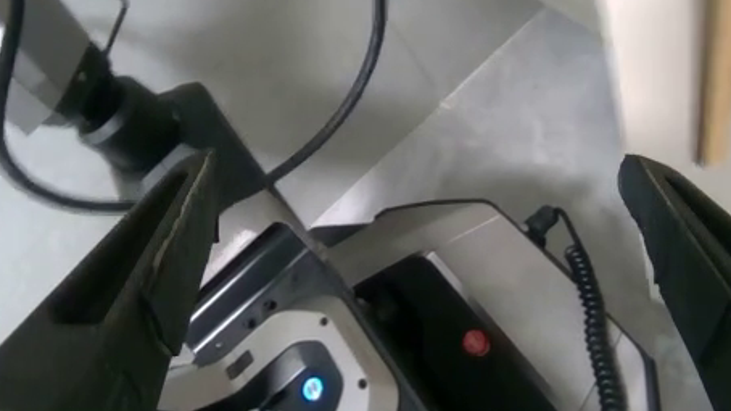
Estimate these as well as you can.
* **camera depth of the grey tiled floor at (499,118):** 90 centimeters
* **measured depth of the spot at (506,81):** 92 centimeters
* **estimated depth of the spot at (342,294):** 61 centimeters
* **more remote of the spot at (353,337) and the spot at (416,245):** the spot at (416,245)
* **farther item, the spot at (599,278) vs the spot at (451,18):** the spot at (451,18)
